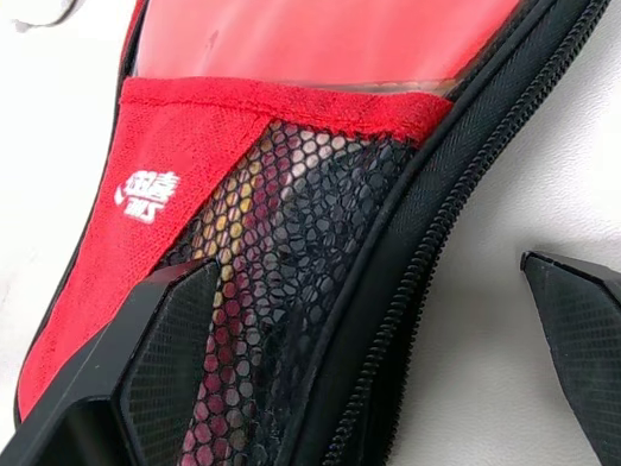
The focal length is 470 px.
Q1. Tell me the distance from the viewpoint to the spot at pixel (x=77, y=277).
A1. That's 15.6 cm.

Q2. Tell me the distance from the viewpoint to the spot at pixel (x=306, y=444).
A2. That's 8.8 cm.

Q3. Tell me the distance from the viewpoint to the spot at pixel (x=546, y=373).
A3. That's 10.0 cm.

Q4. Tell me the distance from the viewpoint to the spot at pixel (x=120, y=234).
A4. That's 14.1 cm.

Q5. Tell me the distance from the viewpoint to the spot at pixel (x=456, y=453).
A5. That's 10.5 cm.

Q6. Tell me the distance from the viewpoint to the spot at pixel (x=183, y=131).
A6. That's 14.4 cm.

